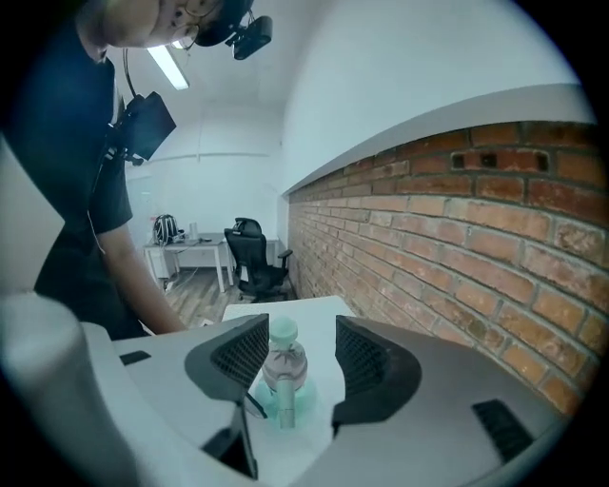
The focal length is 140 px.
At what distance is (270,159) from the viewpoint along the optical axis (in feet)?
7.501

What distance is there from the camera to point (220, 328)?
0.076 m

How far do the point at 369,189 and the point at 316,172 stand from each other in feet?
1.215

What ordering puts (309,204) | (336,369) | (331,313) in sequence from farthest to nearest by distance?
(309,204), (331,313), (336,369)

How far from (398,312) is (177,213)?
3.178m

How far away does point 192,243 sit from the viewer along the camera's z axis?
163.8 centimetres

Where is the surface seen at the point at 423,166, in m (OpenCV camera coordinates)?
(0.340, -0.221, 0.293)

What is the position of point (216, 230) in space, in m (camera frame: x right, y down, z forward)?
(-1.502, -0.294, 2.361)

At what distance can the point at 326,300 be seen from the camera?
0.736m

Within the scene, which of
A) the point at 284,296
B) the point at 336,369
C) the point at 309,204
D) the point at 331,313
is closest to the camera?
the point at 336,369

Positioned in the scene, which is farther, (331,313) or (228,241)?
(228,241)

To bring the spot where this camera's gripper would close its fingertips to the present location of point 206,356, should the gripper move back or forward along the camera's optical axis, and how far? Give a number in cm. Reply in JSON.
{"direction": "back", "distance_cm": 5.6}

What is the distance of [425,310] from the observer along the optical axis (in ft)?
0.979

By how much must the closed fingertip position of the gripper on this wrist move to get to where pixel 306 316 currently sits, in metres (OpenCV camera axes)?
(0.037, 0.259, 0.504)

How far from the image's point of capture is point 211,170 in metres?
2.099

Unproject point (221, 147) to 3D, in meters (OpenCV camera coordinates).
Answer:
(-1.378, -1.732, 2.031)

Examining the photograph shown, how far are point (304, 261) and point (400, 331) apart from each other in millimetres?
1415

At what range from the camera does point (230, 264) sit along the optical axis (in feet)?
6.862

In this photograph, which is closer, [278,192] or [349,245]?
[349,245]

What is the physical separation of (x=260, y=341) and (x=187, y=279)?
9.279ft

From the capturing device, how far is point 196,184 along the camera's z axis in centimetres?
208.4

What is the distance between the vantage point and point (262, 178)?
7.682 feet

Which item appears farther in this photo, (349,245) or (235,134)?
(235,134)

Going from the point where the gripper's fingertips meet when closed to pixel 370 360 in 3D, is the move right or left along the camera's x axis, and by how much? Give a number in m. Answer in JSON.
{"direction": "right", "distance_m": 0.049}

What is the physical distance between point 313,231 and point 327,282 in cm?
47.3

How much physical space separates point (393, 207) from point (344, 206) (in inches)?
12.53

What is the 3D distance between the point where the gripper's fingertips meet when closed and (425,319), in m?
0.422
